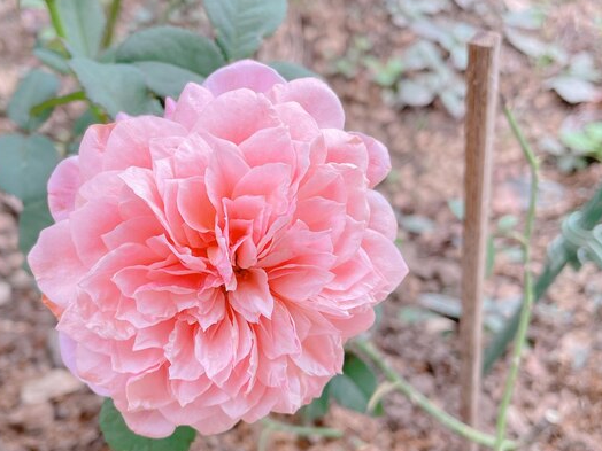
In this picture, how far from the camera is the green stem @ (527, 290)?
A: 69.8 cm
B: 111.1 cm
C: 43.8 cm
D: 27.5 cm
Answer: C
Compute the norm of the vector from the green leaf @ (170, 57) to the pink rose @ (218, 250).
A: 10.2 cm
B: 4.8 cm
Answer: A
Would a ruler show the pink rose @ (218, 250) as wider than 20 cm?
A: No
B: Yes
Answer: A
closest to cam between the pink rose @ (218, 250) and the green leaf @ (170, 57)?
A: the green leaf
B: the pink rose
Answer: B
